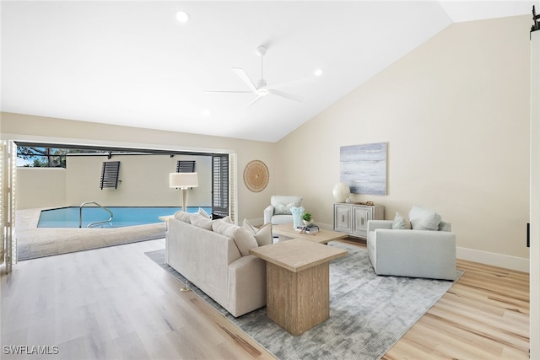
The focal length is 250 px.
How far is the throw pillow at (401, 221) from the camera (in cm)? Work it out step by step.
Edges: (391, 226), (411, 226)
Real size ≈ 28.2 cm
Size in the image = 411 - 391 = 20 px
Distance from the camera = focal length × real size / size in the image = 250 × 28.2 / 20 = 352.5 cm
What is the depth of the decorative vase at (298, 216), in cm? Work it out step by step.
Edges: (296, 206), (300, 227)
Real size ≈ 37.6 cm
Size in the image = √((300 - 296)² + (227 - 206)²) = 21 px
Distance from the camera = focal length × real size / size in the image = 250 × 37.6 / 21 = 447.6 cm
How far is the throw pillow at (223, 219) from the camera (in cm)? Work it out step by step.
Edges: (213, 219), (233, 223)
Real size ≈ 27.0 cm
Size in the image = √((233 - 213)² + (223 - 219)²) = 20 px
Distance from the camera = focal length × real size / size in the image = 250 × 27.0 / 20 = 337.5 cm
